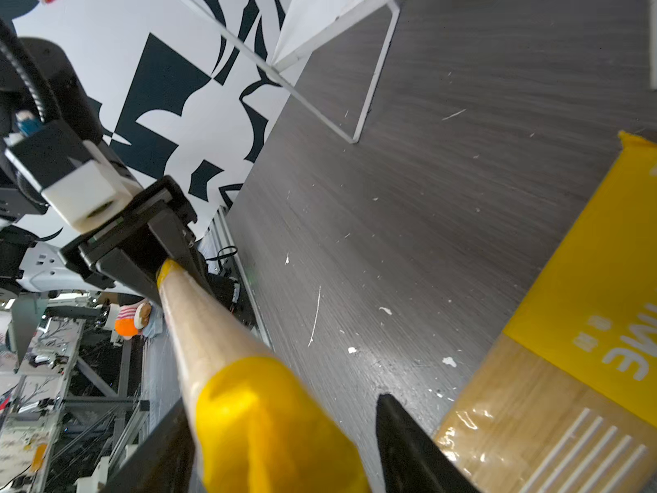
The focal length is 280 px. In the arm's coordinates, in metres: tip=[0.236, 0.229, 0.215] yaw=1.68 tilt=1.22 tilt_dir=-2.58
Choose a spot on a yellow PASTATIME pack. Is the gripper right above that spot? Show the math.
Yellow PASTATIME pack: at (607, 315)
Going straight down, the gripper lands at: (481, 415)
Gap right in the picture ~ 0.084 m
Gap up in the picture ~ 0.046 m
Picture right, in the arm's axes = (cos(yaw), sin(yaw)) = (cos(1.68), sin(1.68)) = (-0.109, 0.994)
Picture up, in the arm's axes = (-sin(yaw), cos(yaw)) = (-0.994, -0.109)
Move = gap right * picture right + gap up * picture up = 0.084 * (-0.109, 0.994) + 0.046 * (-0.994, -0.109) = (-0.055, 0.078) m
New position = tip + move = (0.236, 0.229) + (-0.055, 0.078) = (0.181, 0.307) m
Length of the move = sqrt((-0.055)**2 + 0.078**2) = 0.095 m
Lined up (within 0.02 m)? 0.095 >= 0.02, so no
